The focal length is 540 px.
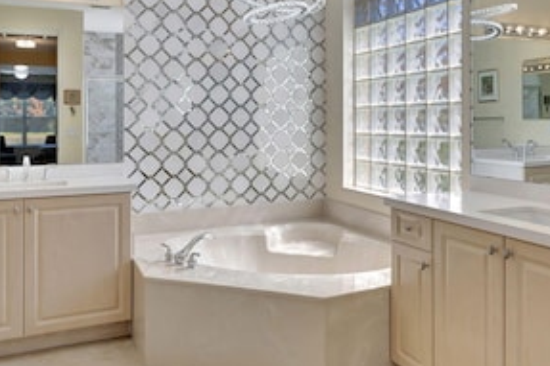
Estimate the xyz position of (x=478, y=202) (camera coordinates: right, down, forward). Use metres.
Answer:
(0.95, 0.08, 2.52)

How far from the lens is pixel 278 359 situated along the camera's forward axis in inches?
104

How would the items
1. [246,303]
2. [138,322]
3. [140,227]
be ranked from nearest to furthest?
[246,303], [138,322], [140,227]

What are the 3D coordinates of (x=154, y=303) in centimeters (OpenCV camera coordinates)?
(-62, 62, 287)

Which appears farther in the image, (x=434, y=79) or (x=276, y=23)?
(x=276, y=23)

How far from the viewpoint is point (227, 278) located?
9.09 ft

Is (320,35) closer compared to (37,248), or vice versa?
(37,248)

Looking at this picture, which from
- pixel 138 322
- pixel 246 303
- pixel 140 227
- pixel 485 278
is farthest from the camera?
pixel 140 227

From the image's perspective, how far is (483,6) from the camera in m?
2.68

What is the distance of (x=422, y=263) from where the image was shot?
2.44 meters

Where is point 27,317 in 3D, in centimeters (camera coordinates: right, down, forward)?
(-135, 72, 306)

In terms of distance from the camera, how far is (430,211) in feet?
7.67

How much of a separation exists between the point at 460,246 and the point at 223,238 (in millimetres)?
1836

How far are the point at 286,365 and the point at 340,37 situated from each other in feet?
8.02

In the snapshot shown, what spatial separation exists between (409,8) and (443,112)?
0.75 meters

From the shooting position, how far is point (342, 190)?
13.4 ft

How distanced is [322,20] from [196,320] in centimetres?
253

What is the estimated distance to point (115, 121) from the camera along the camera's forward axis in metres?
3.61

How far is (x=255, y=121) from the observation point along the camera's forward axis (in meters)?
3.99

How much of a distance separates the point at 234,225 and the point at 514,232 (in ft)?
7.68

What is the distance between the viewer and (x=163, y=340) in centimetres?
287

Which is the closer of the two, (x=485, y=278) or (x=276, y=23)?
(x=485, y=278)

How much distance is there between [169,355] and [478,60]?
7.29 feet
